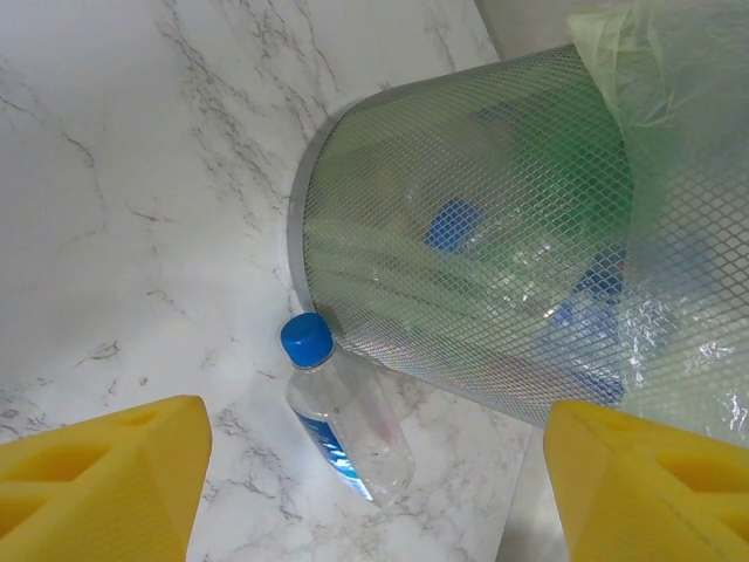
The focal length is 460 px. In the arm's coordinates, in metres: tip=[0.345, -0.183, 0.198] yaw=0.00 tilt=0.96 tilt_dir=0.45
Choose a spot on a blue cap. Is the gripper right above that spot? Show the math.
Blue cap: pixel (306, 334)
Going straight down, the gripper lands at: (63, 304)
Error right in the picture: about 0.116 m
Error up in the picture: about -0.032 m
Picture right, in the arm's axes = (cos(yaw), sin(yaw)) = (cos(0.00), sin(0.00)) = (1.000, 0.000)
Picture up, in the arm's axes = (-sin(yaw), cos(yaw)) = (0.000, 1.000)
Move = error right * picture right + error up * picture up = 0.116 * (1.000, 0.000) + (-0.032) * (0.000, 1.000) = (0.116, -0.032) m
New position = tip + move = (0.345, -0.183) + (0.116, -0.032) = (0.461, -0.215) m
Length of the move = sqrt(0.116^2 + (-0.032)^2) = 0.120 m
Lined up (within 0.02 m)? 0.120 >= 0.02, so no
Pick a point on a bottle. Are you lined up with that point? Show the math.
Bottle: pixel (334, 392)
Going straight down, the gripper lands at: (63, 304)
Error right in the picture: about 0.128 m
Error up in the picture: about -0.070 m
Picture right, in the arm's axes = (cos(yaw), sin(yaw)) = (cos(0.00), sin(0.00)) = (1.000, 0.000)
Picture up, in the arm's axes = (-sin(yaw), cos(yaw)) = (0.000, 1.000)
Move = error right * picture right + error up * picture up = 0.128 * (1.000, 0.000) + (-0.070) * (0.000, 1.000) = (0.128, -0.070) m
New position = tip + move = (0.345, -0.183) + (0.128, -0.070) = (0.473, -0.253) m
Length of the move = sqrt(0.128^2 + (-0.070)^2) = 0.146 m
Lined up (within 0.02 m)? 0.146 >= 0.02, so no
